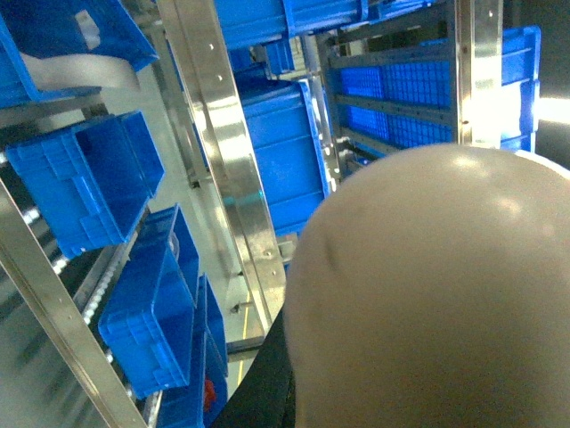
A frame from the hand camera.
Q: The spot at (326, 217) further away than the spot at (128, 360)? Return a boolean.
A: false
Q: i need the depth for the spot at (43, 292)
A: 88.6 centimetres
Q: Between the spot at (326, 217) and the spot at (128, 360), what's the distance?
A: 120.7 centimetres
Q: Depth-wise, which is further back, the spot at (552, 330) or the spot at (43, 147)?
A: the spot at (43, 147)
Q: What's the depth to the spot at (485, 240)?
A: 6.0 centimetres
Q: Between the spot at (43, 292) and the spot at (459, 242), how far is it?
A: 106.3 centimetres
Q: For this image, determine the depth of the spot at (459, 242).
A: 6.1 centimetres
Q: How far is the spot at (552, 330) from the spot at (485, 240)?
A: 1.7 centimetres
